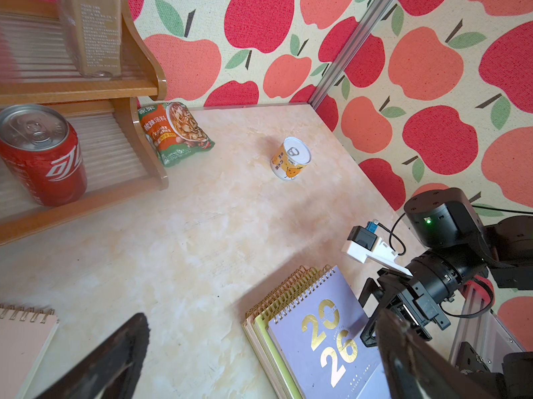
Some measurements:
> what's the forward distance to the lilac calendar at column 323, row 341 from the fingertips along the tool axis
121 mm
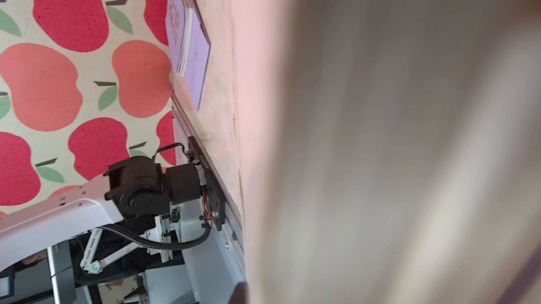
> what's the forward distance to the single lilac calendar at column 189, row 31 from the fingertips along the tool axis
415 mm
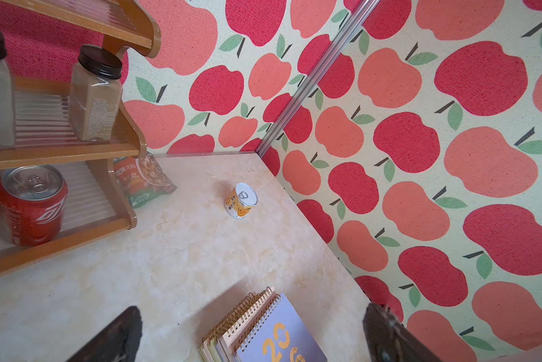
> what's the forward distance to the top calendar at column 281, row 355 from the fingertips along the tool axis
146 mm
